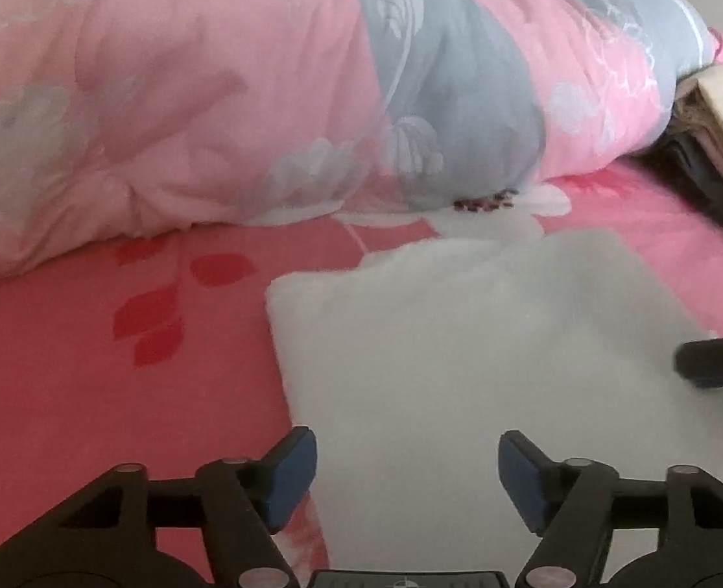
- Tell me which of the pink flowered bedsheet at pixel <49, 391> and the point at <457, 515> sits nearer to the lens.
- The point at <457, 515>
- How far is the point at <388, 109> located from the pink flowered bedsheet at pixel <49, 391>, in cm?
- 27.9cm
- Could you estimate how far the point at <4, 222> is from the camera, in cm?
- 26.6cm
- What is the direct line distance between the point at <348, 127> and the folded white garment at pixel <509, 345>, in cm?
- 18.8cm
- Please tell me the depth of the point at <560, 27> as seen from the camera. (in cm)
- 38.1cm
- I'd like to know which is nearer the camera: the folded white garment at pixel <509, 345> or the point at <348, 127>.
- The folded white garment at pixel <509, 345>
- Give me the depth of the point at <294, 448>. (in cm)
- 11.8cm
